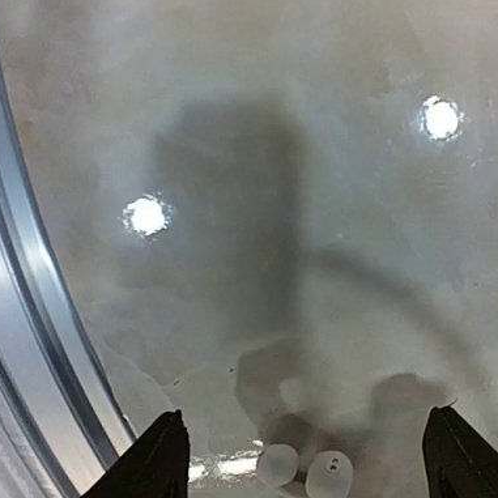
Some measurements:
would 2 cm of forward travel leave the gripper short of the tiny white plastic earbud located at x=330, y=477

No

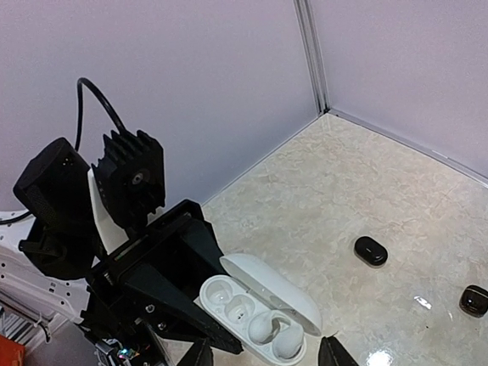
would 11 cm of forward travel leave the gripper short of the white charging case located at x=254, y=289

No

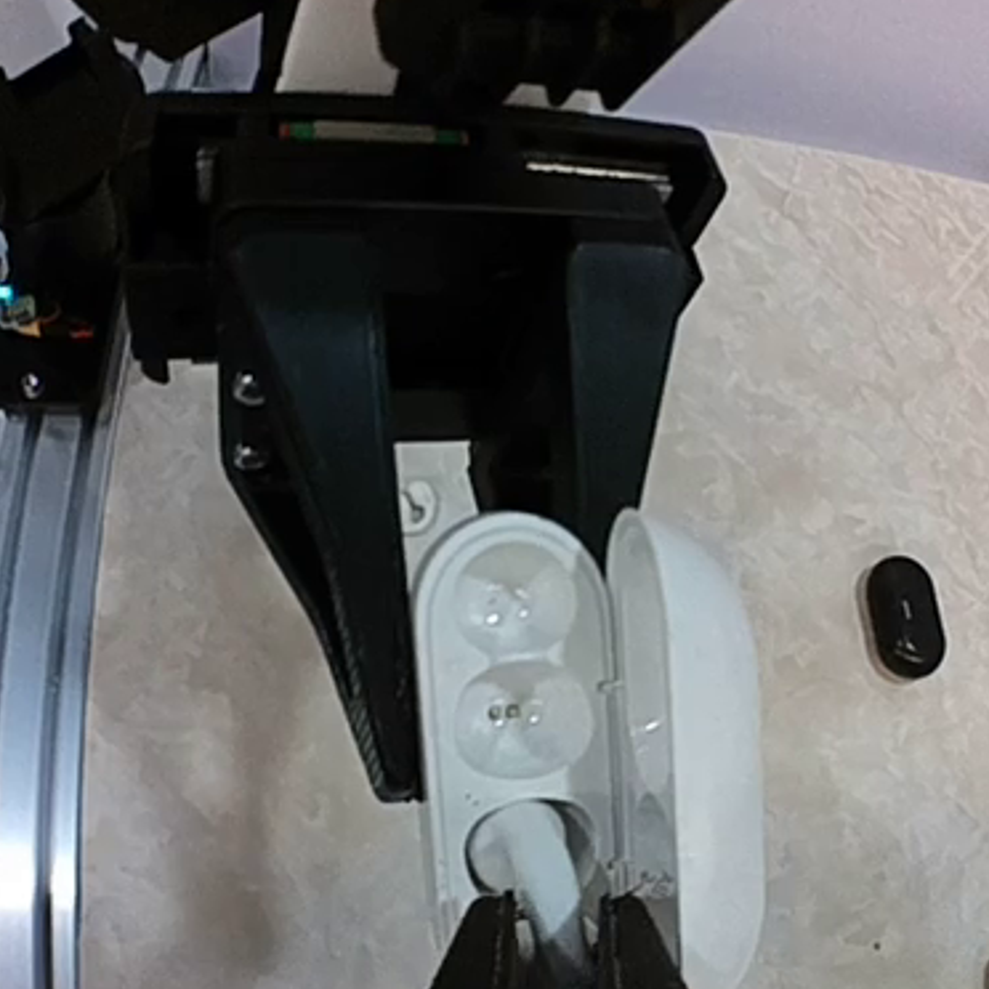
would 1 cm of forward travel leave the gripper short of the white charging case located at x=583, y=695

Yes

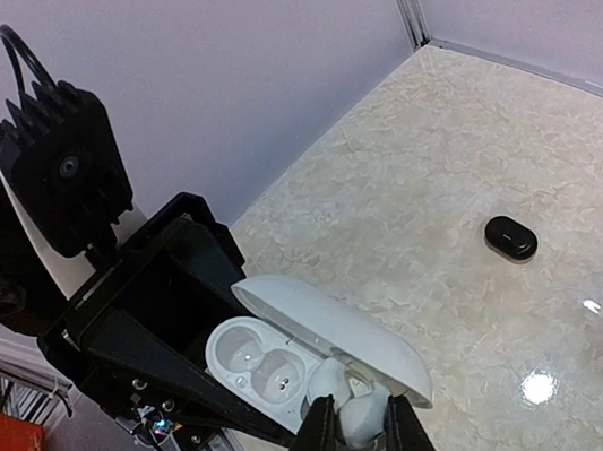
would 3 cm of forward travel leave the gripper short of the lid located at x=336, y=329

No

